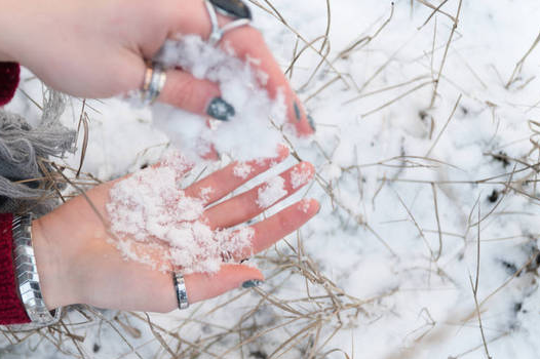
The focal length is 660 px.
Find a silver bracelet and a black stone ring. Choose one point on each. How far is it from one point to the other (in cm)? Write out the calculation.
Silver bracelet: at (30, 275), depth ≈ 40.6 cm
Black stone ring: at (227, 10), depth ≈ 33.5 cm
Difference in the image plane ≈ 18.4 cm
Depth difference = 40.6 - 33.5 = 7.1 cm
Total distance = √(difference in the image plane² + depth difference²) = √(18.4² + 7.1²) = 19.7 cm
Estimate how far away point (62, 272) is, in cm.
41.6
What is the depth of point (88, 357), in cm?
48.0
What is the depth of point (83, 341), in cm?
47.7
